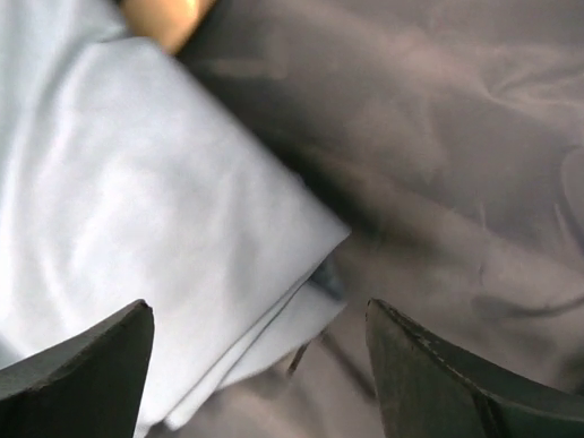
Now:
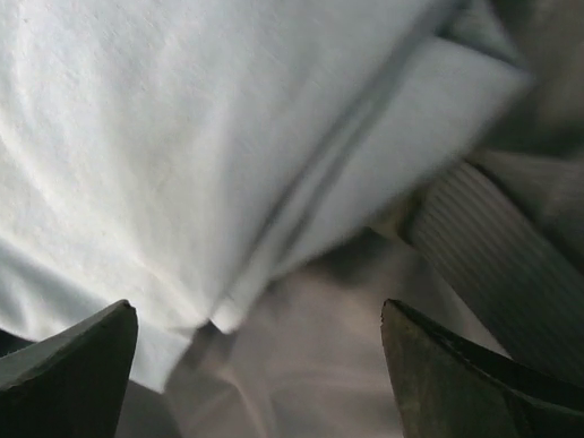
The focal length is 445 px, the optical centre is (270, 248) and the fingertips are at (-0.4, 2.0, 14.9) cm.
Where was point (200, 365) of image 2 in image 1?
out of view
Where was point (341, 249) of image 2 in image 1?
[260, 376]
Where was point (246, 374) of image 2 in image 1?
out of view
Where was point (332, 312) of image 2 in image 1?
[252, 418]
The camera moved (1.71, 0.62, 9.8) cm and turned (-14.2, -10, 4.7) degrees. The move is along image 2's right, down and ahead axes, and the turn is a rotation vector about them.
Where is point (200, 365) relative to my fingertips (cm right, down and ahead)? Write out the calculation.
Match in image 1: out of view, so can't triangulate
Estimated depth: about 23.0 cm
Right of the camera = (x - centre x) * depth / focal length = (200 - 270) * 23.0 / 445 = -3.6 cm
Down from the camera = (y - centre y) * depth / focal length = (365 - 248) * 23.0 / 445 = 6.0 cm
From the fingertips = (right, down, depth) - fingertips = (-3.6, 6.0, 23.0) - (-0.4, 2.0, 14.9) = (-3.2, 4.0, 8.1) cm
Between the fingers? no
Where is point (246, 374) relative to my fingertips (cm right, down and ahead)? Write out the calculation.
Match in image 1: out of view, so can't triangulate
Estimated depth: about 21.7 cm
Right of the camera = (x - centre x) * depth / focal length = (246 - 270) * 21.7 / 445 = -1.2 cm
Down from the camera = (y - centre y) * depth / focal length = (374 - 248) * 21.7 / 445 = 6.1 cm
From the fingertips = (right, down, depth) - fingertips = (-1.2, 6.1, 21.7) - (-0.4, 2.0, 14.9) = (-0.8, 4.1, 6.8) cm
Between the fingers? no
